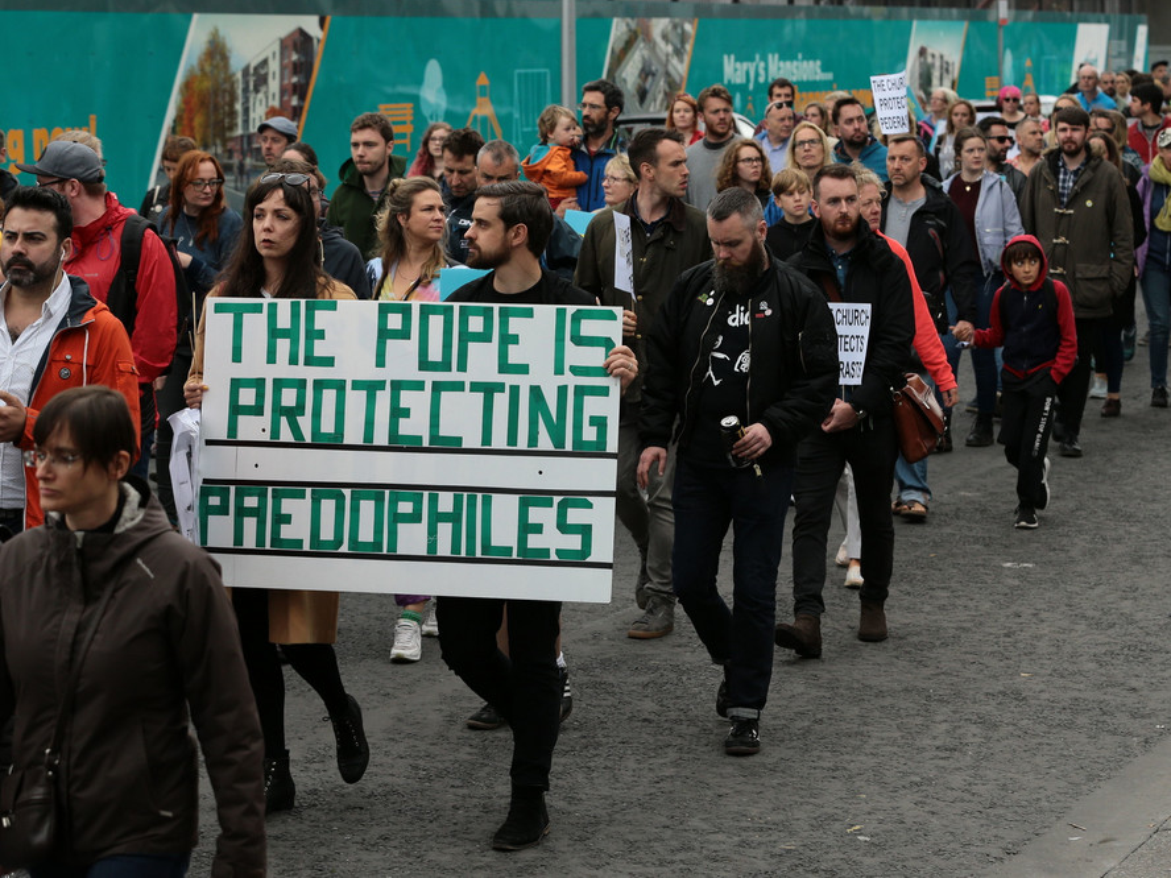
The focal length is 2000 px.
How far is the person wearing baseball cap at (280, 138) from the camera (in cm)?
1143.8
